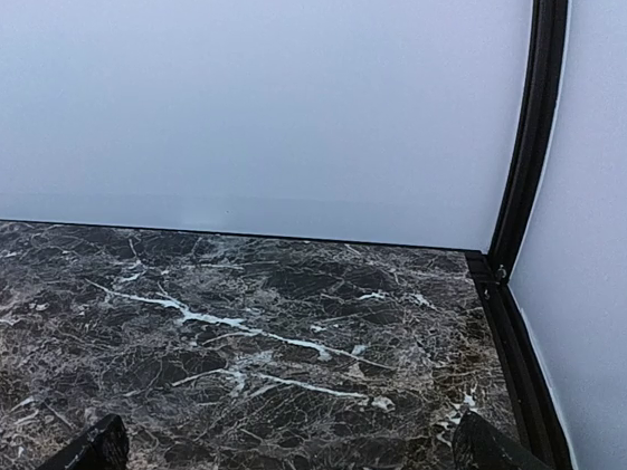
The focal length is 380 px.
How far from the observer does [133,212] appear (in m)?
0.496

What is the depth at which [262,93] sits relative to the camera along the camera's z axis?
40.6cm

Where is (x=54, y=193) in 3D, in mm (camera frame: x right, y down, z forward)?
(-398, -67, 495)

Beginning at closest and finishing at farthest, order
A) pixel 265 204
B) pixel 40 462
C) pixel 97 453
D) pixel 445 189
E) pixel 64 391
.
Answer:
pixel 97 453
pixel 40 462
pixel 64 391
pixel 445 189
pixel 265 204

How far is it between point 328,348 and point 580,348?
231mm

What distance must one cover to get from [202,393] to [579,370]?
12.64 inches

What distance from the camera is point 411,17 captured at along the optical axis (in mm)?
350

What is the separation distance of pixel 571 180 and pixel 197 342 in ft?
1.278

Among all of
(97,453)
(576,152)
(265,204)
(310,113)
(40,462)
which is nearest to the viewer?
(97,453)

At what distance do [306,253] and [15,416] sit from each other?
336 millimetres

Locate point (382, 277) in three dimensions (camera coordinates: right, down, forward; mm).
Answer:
(72, 44, 393)

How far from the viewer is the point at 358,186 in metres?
0.449

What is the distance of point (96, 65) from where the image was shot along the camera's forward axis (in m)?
0.399

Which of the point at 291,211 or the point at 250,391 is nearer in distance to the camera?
the point at 250,391

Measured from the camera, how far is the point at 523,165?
1.281 ft

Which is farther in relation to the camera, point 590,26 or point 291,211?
point 291,211

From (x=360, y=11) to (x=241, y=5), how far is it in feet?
0.416

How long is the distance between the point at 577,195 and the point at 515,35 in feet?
0.604

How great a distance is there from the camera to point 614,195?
0.253m

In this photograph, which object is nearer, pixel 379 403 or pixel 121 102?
pixel 379 403

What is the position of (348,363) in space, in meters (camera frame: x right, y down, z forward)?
(0.028, 0.102, 0.294)

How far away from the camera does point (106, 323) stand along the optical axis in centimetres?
31.9

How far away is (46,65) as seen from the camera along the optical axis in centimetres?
39.9
